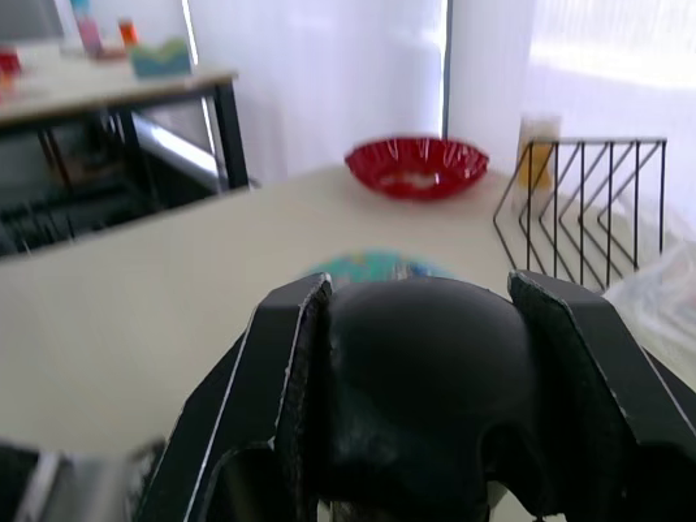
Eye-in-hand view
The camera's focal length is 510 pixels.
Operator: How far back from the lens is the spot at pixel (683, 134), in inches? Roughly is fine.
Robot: Close to 29 inches.
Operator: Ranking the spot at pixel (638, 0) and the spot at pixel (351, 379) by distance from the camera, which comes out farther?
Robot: The spot at pixel (638, 0) sits farther back.
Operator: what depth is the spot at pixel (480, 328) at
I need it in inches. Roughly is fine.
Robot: Estimated at 3 inches.
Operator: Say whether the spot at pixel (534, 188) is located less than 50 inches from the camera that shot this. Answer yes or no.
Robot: yes
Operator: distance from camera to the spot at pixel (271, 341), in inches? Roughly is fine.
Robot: About 3 inches.
